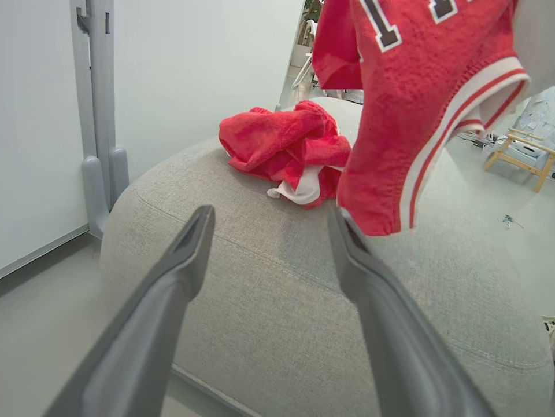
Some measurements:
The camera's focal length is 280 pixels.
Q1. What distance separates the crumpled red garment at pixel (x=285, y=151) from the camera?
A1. 32.8 centimeters

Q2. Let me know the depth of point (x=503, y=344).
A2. 26.3 centimeters

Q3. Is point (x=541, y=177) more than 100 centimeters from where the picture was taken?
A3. Yes

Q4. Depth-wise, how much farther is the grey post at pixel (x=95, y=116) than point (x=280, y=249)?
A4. 22.7 centimeters

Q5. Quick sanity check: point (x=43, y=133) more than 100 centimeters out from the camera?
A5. No

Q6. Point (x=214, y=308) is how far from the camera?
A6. 30.1 centimeters

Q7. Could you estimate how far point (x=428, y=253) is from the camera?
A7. 32.2 centimeters

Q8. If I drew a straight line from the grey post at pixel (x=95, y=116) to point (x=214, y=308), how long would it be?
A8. 46.8 centimeters

